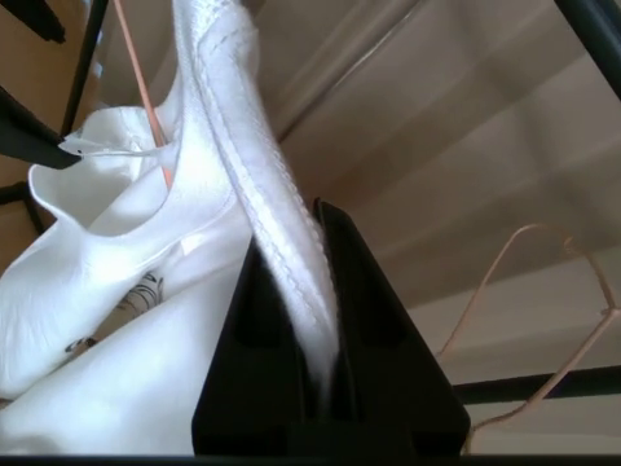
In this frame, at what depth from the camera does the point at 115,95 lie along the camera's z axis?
1246 mm

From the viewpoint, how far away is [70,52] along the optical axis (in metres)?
1.293

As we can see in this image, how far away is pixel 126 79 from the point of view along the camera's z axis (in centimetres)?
117.7

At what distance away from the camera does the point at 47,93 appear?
1.191 metres
